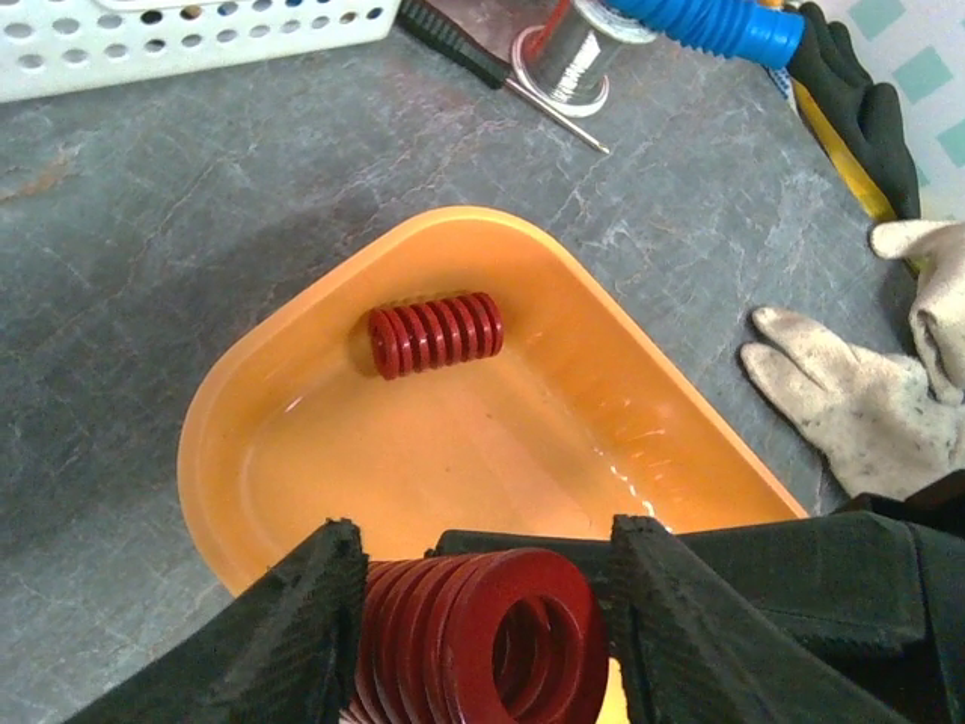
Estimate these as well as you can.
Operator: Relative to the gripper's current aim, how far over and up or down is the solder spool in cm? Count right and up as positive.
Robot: (+4.0, +8.7)
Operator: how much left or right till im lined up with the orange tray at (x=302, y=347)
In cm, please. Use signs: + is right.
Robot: -7.4
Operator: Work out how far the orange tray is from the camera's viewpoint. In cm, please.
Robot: 22.2
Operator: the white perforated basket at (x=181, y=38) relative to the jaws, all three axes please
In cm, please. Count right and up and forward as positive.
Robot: (-13.5, +9.1, +21.1)
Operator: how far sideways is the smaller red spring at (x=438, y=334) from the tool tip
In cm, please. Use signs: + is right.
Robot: -2.4
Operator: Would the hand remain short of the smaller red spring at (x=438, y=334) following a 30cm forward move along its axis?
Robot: no
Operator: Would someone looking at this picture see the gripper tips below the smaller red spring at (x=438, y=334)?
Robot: yes
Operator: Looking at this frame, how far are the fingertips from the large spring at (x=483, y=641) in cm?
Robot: 1.7
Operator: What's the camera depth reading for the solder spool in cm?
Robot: 32.0
